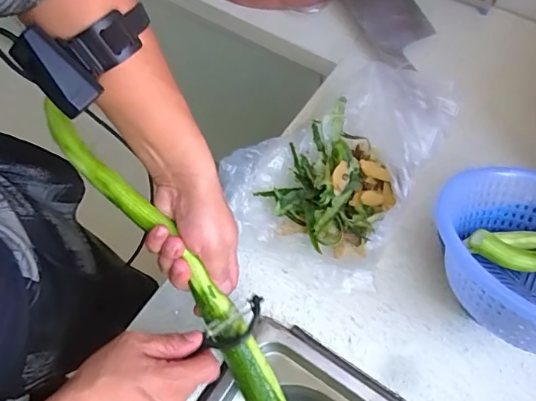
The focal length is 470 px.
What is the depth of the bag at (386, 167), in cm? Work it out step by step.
Endpoints: (374, 60), (272, 269)
Actual span ≈ 27.5 cm
Span in pixels = √((374 - 272)² + (269 - 60)²) = 233 px
Distance = focal length × actual span / span in pixels = 470 × 27.5 / 233 = 55.5 cm
